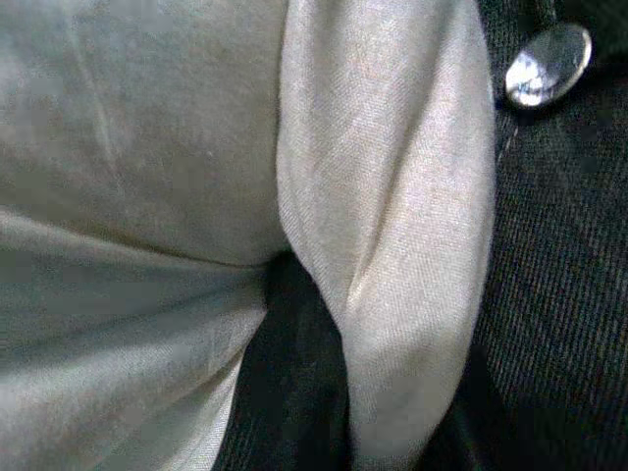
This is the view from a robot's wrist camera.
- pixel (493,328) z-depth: 6.7 centimeters.
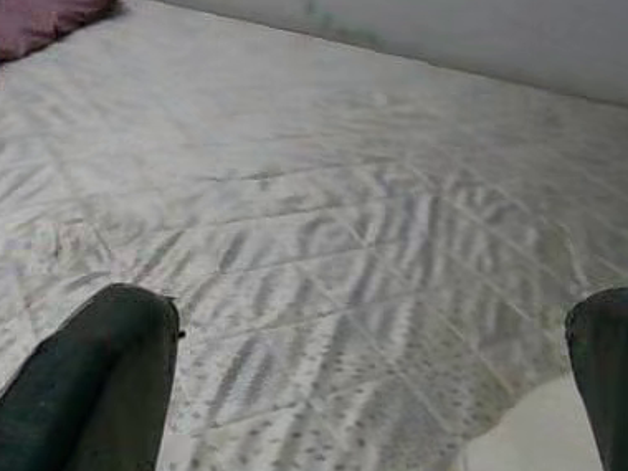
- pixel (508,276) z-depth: 79.0 centimeters.
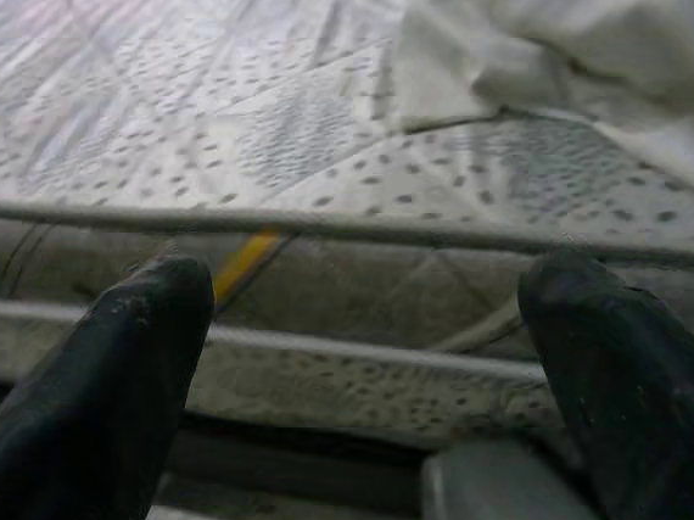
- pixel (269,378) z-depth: 32.4 centimeters.
